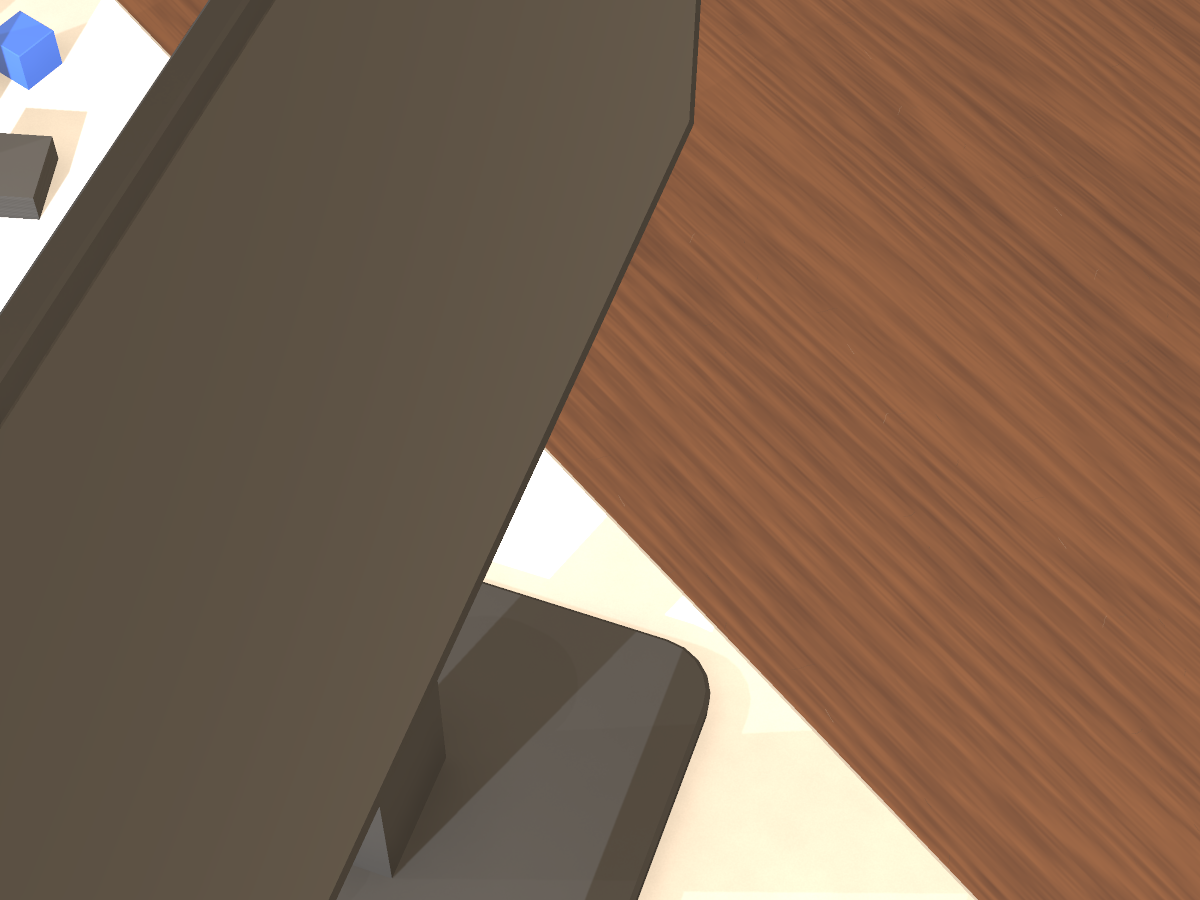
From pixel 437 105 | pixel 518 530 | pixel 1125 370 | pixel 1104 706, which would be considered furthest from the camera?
pixel 1125 370

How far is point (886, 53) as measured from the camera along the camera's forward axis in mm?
2071

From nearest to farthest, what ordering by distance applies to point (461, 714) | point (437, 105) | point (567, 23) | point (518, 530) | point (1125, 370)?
1. point (437, 105)
2. point (567, 23)
3. point (461, 714)
4. point (518, 530)
5. point (1125, 370)

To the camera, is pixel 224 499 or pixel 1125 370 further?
pixel 1125 370

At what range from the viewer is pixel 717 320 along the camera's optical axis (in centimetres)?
188.3

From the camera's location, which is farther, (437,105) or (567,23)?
(567,23)

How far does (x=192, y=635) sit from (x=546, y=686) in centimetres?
37.5

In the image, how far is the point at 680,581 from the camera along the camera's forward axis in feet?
5.676

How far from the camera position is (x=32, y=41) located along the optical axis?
1.078 m

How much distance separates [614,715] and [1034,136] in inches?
49.69

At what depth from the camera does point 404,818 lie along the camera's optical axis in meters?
0.829

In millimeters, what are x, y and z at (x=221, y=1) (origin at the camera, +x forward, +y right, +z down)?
(447, -78, -92)

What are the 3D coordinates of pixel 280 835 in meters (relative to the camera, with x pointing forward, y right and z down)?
(0.641, -0.094, 0.113)

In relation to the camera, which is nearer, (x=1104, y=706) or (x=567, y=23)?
(x=567, y=23)

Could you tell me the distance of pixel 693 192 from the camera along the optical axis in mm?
1968

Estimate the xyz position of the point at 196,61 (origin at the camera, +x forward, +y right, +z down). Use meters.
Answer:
(0.437, -0.081, -0.078)

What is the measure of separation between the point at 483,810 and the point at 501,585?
0.110m

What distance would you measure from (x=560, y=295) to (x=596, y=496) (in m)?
0.996

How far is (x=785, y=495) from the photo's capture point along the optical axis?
1.778m

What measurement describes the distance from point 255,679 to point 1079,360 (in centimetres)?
138.4

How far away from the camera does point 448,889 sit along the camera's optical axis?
0.835m

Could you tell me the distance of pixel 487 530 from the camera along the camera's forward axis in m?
0.781
